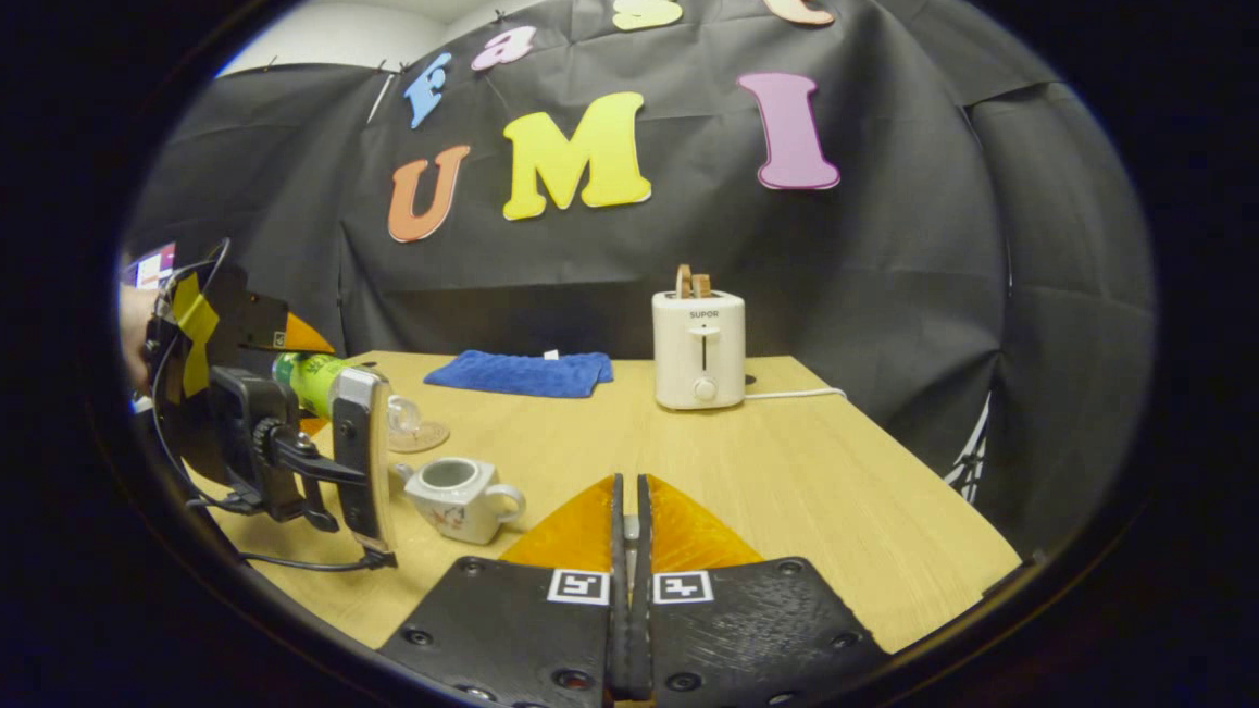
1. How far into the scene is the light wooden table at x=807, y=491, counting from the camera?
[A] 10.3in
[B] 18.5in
A
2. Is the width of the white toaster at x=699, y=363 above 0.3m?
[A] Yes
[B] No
B
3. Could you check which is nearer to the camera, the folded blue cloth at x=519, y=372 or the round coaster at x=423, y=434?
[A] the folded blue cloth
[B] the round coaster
B
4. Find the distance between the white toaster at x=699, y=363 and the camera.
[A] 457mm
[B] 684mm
A
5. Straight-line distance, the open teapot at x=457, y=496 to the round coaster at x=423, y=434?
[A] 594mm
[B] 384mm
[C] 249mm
C
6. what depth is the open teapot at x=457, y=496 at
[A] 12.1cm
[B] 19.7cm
B
